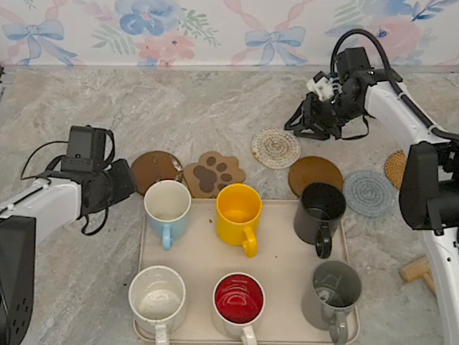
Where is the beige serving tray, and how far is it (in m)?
(202, 253), 0.940 m
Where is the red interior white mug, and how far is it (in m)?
(239, 298), 0.866 m
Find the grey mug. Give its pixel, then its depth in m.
(331, 289), 0.872 m
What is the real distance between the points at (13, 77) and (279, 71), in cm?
64.5
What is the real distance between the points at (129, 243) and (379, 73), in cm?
54.9
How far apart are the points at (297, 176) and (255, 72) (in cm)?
31.1
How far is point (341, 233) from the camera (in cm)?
95.0
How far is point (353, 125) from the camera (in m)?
1.126
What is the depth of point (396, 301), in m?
0.882
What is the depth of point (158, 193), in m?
0.900
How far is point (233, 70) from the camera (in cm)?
124.8
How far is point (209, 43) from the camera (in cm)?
121.5
